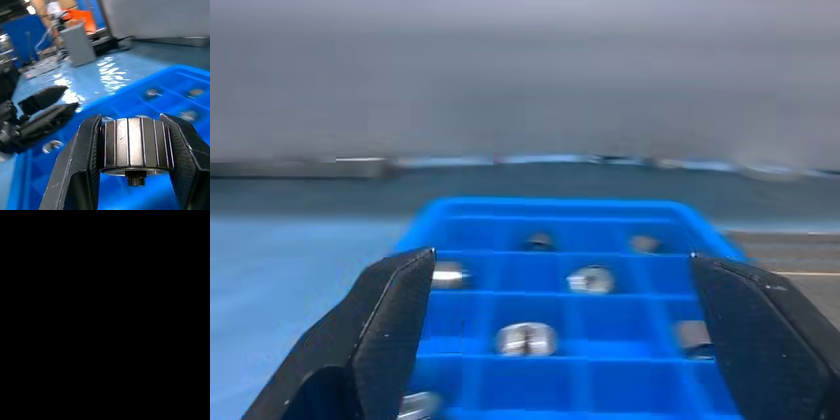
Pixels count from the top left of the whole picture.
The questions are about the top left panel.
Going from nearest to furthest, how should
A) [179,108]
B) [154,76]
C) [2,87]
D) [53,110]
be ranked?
[53,110] < [179,108] < [154,76] < [2,87]

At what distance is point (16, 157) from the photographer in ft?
0.902

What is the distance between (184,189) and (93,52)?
84.7 centimetres

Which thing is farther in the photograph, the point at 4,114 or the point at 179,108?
the point at 179,108

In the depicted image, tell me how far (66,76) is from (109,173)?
714mm

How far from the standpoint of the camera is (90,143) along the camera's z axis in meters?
0.070

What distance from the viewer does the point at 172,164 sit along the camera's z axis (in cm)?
7.3

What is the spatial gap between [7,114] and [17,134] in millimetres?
33

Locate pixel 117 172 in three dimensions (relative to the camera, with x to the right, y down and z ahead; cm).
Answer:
(0.6, 3.2, 8.0)

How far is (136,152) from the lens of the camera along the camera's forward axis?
7.2 cm

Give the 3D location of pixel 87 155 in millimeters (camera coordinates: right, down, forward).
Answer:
(-6, 19, 64)

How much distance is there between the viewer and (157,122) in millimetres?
80

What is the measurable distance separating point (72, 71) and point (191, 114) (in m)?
0.634

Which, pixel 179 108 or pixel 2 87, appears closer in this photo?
pixel 179 108

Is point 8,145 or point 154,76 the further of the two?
point 154,76

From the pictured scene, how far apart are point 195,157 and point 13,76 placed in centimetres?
111.5

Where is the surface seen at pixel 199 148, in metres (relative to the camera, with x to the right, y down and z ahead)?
(0.036, 0.016, 0.063)

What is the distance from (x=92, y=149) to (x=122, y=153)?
1.3cm

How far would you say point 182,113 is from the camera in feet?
0.839

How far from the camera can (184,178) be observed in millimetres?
65

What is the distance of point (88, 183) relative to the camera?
62mm

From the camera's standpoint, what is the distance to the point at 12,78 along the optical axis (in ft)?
3.255

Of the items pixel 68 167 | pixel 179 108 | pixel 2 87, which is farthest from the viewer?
pixel 2 87
